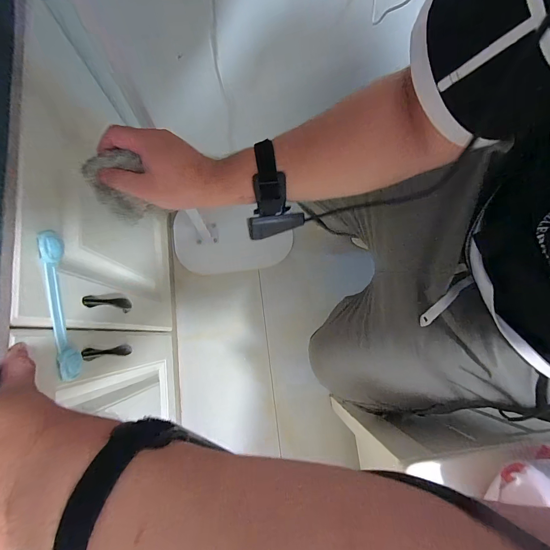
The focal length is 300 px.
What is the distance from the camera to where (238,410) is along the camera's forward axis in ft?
2.520

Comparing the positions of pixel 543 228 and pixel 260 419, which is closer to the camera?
pixel 543 228

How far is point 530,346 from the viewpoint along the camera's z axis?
399 millimetres

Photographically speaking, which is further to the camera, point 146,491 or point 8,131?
point 8,131

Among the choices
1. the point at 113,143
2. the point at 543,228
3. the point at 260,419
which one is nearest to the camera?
the point at 543,228

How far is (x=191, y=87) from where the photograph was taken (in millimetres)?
533

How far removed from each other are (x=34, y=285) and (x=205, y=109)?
436 millimetres

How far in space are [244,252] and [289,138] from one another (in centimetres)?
54.3

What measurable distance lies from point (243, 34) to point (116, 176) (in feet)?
1.039

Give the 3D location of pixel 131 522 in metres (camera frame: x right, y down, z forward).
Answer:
(-0.062, 0.106, 0.129)

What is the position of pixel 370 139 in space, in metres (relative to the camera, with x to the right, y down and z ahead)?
(0.101, -0.143, 0.319)

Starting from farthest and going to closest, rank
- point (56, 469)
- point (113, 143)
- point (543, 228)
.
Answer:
point (113, 143), point (543, 228), point (56, 469)

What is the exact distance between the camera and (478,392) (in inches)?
17.16

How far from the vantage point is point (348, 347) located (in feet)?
1.637

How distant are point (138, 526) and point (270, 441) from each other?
0.692 meters

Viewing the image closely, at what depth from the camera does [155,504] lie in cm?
13.1

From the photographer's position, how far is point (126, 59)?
46.6 centimetres

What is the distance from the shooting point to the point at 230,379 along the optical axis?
31.55 inches

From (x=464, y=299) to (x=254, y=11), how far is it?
20.21 inches

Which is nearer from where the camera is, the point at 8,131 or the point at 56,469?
the point at 56,469

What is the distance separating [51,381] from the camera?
316 mm

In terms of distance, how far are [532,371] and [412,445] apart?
0.625 ft

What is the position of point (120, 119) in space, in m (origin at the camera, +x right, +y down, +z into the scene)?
(-0.281, -0.283, 0.548)
